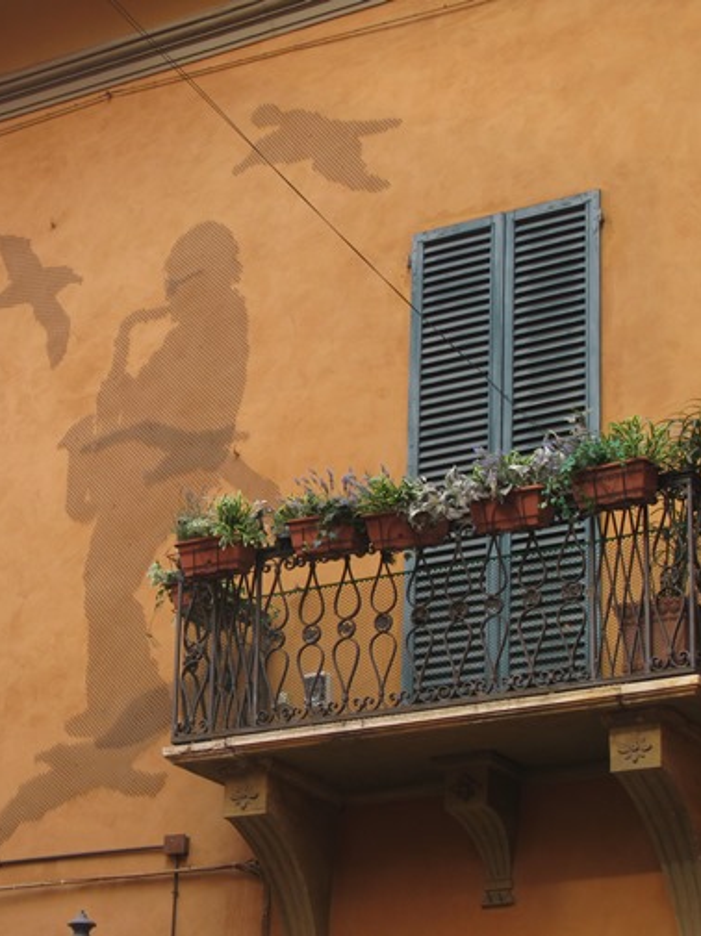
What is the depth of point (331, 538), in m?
11.070
